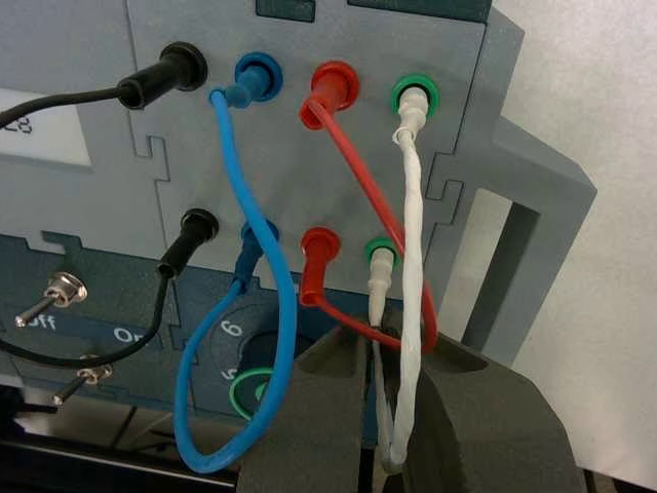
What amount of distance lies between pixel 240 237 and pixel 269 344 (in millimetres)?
51

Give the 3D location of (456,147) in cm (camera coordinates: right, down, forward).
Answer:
(3.9, -3.0, 13.2)

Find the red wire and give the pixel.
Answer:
(372, 192)

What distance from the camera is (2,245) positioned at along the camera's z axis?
18.9 cm

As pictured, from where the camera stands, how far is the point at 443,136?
13.1cm

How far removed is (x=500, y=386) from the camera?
0.260 ft

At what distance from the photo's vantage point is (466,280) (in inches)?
10.36

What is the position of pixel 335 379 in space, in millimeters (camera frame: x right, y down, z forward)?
(1, 26, 85)

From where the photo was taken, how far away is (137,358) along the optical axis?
8.63 inches

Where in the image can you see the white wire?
(412, 235)

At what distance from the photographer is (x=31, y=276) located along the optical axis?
0.646 feet

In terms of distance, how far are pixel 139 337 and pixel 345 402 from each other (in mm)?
162

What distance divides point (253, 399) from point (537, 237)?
0.133 m

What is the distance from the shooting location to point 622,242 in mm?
234

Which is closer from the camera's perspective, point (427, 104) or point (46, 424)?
point (427, 104)

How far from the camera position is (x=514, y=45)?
11.4 centimetres

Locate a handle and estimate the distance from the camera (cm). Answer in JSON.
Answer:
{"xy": [531, 235], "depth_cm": 14.5}

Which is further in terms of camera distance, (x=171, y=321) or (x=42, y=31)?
(x=171, y=321)

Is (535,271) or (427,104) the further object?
(535,271)

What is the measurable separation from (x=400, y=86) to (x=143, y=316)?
151mm
